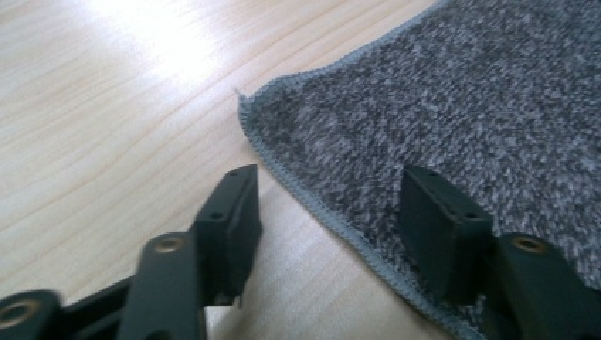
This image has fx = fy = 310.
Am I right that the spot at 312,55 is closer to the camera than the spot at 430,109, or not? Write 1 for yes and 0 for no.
0
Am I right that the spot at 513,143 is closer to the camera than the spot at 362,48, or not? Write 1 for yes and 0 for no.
1
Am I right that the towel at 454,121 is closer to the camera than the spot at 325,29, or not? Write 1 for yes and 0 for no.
1
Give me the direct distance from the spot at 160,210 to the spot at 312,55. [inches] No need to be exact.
approx. 4 inches
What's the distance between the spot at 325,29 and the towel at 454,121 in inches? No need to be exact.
approx. 3 inches
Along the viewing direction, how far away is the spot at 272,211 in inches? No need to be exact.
approx. 4 inches
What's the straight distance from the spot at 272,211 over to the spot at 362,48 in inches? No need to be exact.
approx. 4 inches
